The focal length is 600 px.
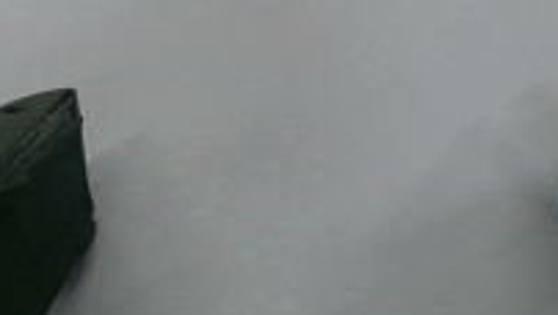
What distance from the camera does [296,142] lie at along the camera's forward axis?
10.8 centimetres

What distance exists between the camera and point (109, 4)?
0.392 feet

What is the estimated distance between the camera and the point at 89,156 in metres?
0.107

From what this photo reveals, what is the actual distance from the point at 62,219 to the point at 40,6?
5.6 cm

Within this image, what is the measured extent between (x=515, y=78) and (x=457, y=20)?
0.016 m

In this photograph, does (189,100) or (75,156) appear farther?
(189,100)

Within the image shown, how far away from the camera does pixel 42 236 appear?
0.078 metres

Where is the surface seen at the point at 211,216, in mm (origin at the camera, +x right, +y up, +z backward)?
(-11, -10, -103)

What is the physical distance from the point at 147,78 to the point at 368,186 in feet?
0.150

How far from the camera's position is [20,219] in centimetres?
7.4

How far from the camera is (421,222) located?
0.338 ft

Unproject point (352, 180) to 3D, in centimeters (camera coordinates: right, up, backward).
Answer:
(1.3, -0.4, -10.6)

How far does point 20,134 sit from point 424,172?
66 mm

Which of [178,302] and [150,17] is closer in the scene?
[178,302]

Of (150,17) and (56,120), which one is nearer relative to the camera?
(56,120)

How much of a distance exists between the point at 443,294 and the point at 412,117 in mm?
32

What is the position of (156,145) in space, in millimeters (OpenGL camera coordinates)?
(-22, 2, -108)

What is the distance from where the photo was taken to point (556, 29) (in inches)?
4.66

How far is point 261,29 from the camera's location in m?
0.118

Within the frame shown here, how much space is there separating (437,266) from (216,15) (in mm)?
63

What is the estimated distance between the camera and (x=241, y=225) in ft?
0.336
